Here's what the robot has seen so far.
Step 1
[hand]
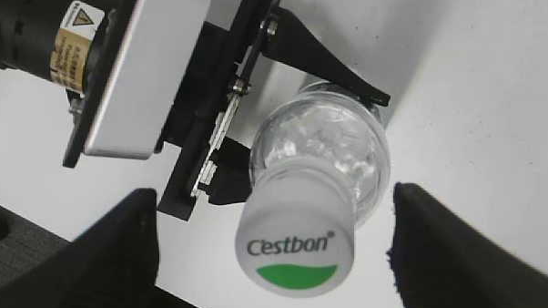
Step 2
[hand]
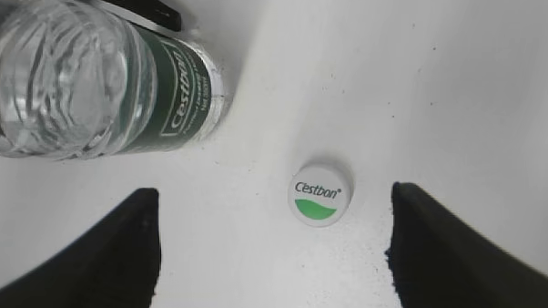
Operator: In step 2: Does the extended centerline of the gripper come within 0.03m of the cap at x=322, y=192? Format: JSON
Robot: {"value": false}
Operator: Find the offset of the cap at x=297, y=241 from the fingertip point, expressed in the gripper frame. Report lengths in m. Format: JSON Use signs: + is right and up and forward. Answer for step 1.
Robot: {"right_m": 0.005, "up_m": 0.000, "forward_m": -0.008}
